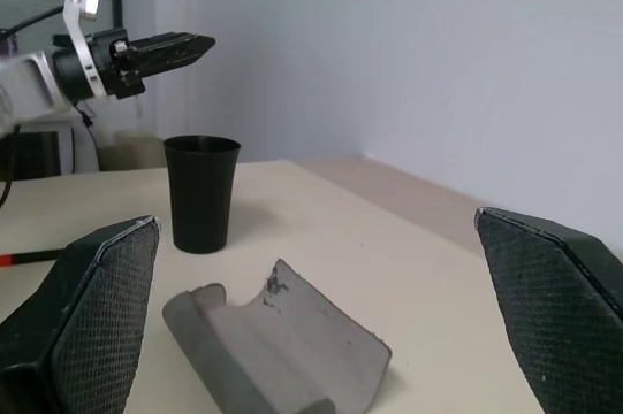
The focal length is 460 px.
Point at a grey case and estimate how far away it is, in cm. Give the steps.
Location: (278, 362)
Opposite edges: (211, 393), (341, 310)
Size in pixels = sqrt((341 - 211)^2 + (393 - 310)^2) = 154 px
Actual size ≈ 11.2 cm
Distance = focal length * actual size / size in pixels = 460 * 11.2 / 154 = 33.5 cm
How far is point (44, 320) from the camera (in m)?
0.061
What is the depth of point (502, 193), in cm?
71.1
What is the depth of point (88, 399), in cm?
6.5
